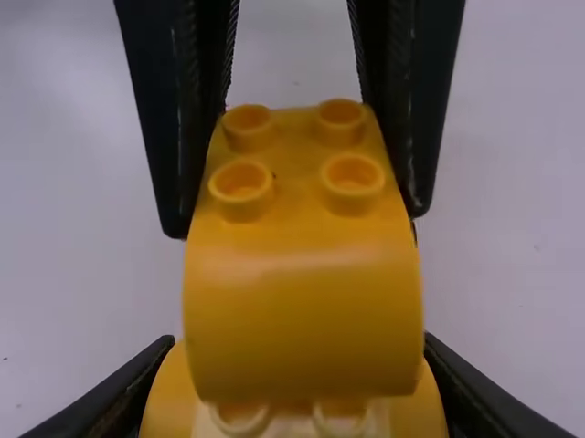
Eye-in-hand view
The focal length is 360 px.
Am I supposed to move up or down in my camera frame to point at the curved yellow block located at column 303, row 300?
up

